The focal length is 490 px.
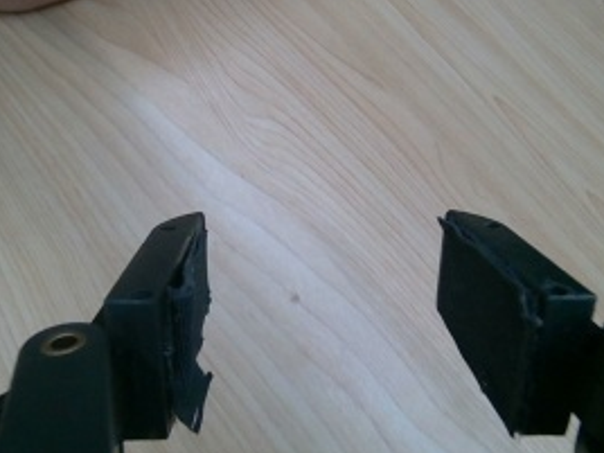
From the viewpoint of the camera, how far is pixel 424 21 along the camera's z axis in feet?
1.039

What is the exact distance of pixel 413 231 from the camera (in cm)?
24.1

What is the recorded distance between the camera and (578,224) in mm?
271

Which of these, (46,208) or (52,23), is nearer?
(46,208)

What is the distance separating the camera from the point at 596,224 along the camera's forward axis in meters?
0.275

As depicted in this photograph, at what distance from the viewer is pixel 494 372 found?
0.082 meters

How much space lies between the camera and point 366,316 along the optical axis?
214mm

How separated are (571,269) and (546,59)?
157 millimetres

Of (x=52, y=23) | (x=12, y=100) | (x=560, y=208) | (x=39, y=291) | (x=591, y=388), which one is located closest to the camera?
(x=591, y=388)

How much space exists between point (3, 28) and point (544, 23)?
345 millimetres

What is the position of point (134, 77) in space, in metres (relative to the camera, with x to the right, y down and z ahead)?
(-0.083, -0.074, 0.237)

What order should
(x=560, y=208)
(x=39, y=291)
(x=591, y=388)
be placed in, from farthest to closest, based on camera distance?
(x=560, y=208) → (x=39, y=291) → (x=591, y=388)

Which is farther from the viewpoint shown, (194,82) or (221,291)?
(194,82)

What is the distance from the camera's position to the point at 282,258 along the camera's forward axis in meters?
0.217

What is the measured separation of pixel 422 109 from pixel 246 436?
196mm

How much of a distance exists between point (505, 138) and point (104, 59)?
0.224 metres

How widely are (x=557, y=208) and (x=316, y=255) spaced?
0.145 m

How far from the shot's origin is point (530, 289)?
74mm

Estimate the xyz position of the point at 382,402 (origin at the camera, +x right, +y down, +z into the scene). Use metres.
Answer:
(0.032, 0.071, 0.200)

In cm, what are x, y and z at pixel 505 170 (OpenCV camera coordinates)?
(11.3, -3.1, 27.6)

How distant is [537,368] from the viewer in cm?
7.3
